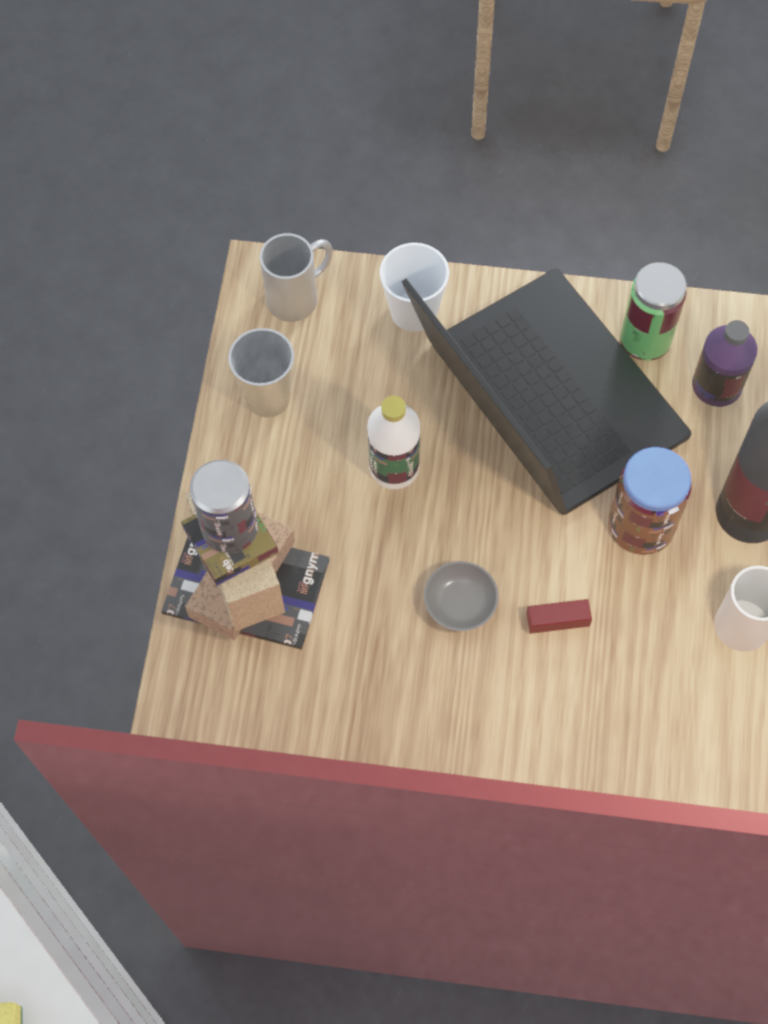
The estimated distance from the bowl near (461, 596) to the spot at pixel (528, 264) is 129 cm.
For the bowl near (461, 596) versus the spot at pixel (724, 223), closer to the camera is the bowl near (461, 596).
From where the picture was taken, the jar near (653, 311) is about 201 cm away.
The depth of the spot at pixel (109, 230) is 316 cm.
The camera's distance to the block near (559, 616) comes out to 195 cm.
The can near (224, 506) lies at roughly 173 cm from the camera.
